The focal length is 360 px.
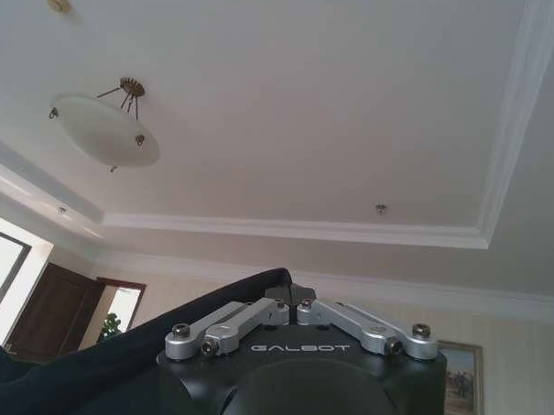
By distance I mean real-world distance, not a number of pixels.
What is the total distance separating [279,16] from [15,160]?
296.0 cm

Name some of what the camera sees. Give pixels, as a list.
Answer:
- cloth (83, 378)

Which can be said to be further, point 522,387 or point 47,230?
point 47,230

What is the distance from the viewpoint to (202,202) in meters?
3.220

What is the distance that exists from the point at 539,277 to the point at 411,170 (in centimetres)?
158.8

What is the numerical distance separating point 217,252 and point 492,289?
108.18 inches

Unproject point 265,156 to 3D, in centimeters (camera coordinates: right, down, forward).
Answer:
(-8.0, -33.8, 237.0)

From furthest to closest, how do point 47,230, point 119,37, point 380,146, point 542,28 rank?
1. point 47,230
2. point 380,146
3. point 119,37
4. point 542,28

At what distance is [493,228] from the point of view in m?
2.333

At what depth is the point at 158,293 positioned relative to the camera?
4.545 m

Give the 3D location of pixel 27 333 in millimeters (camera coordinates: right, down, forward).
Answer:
(-2955, 1501, 4140)

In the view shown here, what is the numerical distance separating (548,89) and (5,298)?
5.378m

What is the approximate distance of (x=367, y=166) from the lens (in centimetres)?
222.4

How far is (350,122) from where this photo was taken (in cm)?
191.7

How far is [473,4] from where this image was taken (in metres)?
1.264

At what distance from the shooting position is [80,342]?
4.681m

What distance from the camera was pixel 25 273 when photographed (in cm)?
433.2

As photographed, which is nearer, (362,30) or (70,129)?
(362,30)
